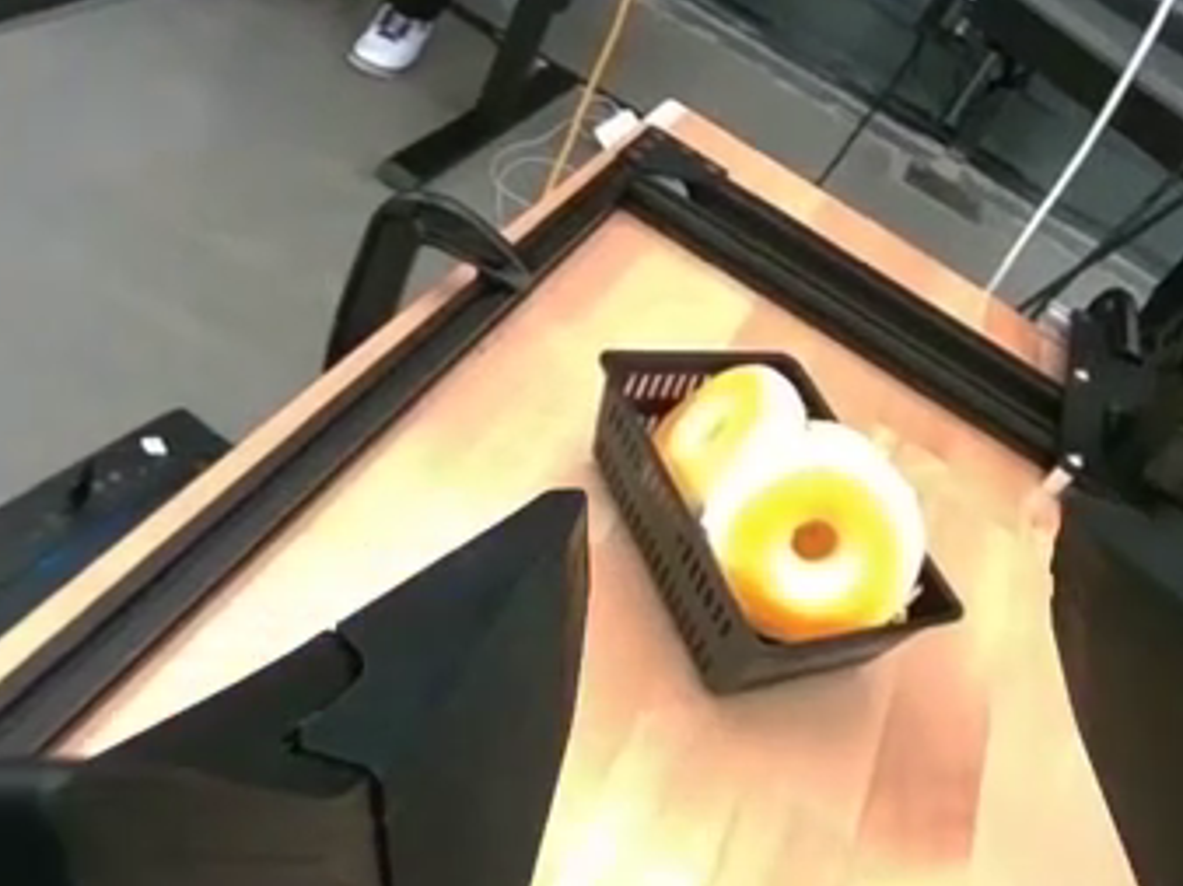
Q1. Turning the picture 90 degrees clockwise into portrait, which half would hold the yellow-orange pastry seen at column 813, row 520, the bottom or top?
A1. Bottom.

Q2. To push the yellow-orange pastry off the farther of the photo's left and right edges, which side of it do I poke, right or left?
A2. Right.

